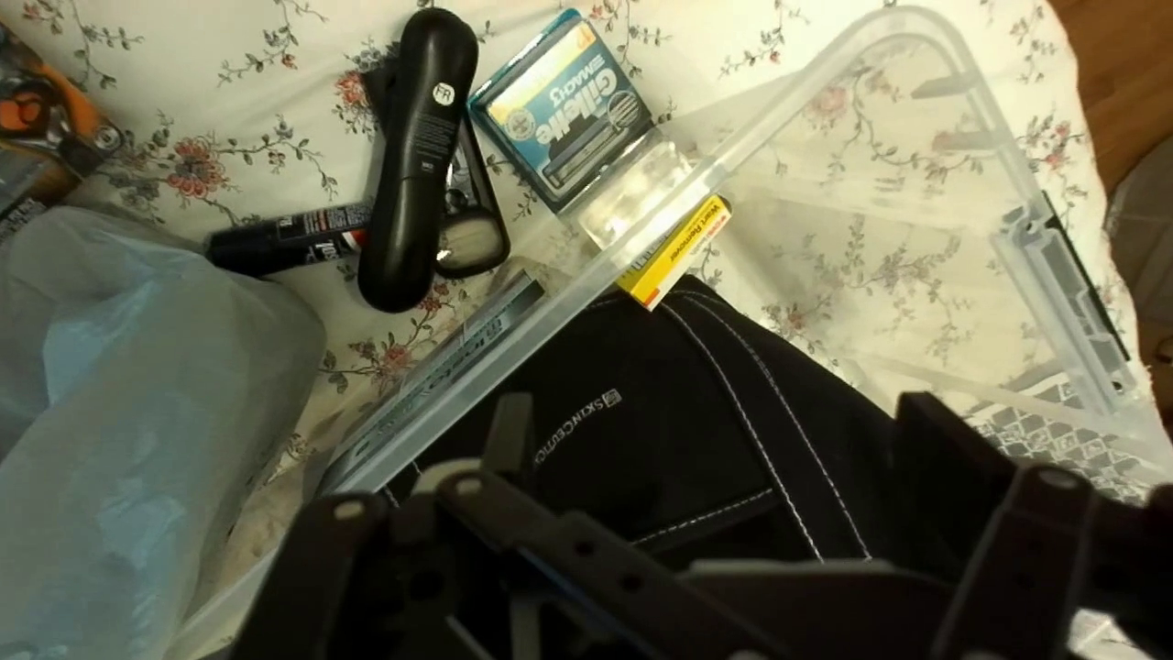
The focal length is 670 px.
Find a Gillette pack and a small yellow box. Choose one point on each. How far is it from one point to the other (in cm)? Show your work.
Gillette pack: pixel (567, 109), depth ≈ 45.5 cm
Small yellow box: pixel (675, 253), depth ≈ 46.4 cm
Offset in the image plane ≈ 12.2 cm
Depth offset = 46.4 - 45.5 = 0.9 cm
Straight-line distance = √(offset in the image plane² + depth offset²) = √(12.2² + 0.9²) = 12.2 cm
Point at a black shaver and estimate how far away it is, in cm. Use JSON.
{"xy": [417, 165], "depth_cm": 43.1}
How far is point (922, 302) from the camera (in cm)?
61.9
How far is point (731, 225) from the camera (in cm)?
55.4
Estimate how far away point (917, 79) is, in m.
0.316
